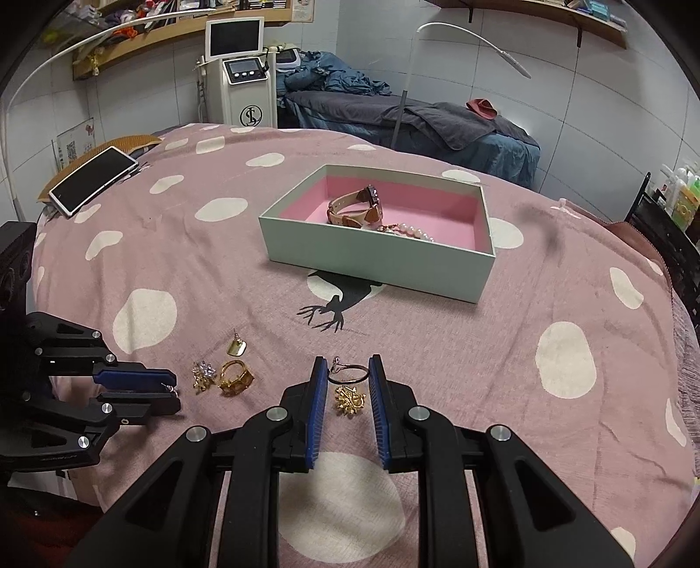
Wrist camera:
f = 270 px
How much is the distance from pixel 291,341 to pixel 461,134?
(1) 268 mm
(2) 849 mm
(3) 1510 mm
(4) 477 mm
2
What's the as-the-crow-flies distance from pixel 511,144 to pixel 486,109?
(1) 154 mm
(2) 70 mm
1
i need the depth for pixel 366,417
(1) 76 mm
(2) 141 mm
(3) 264 mm
2
Pixel 511,144 further away than pixel 291,341?
(1) No
(2) Yes
2
